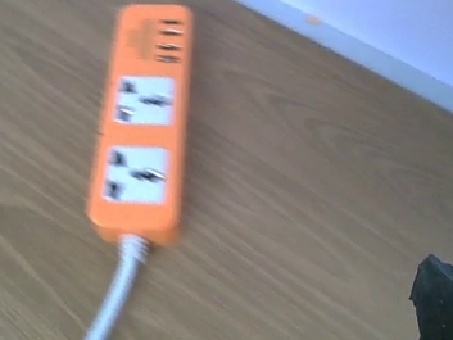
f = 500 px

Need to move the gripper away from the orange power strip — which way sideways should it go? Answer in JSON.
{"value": "right"}

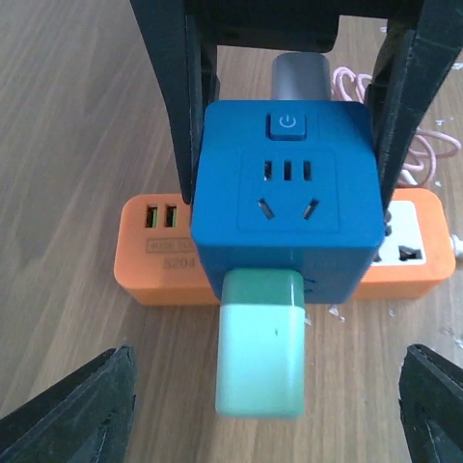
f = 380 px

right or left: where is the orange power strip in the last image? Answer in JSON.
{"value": "left"}

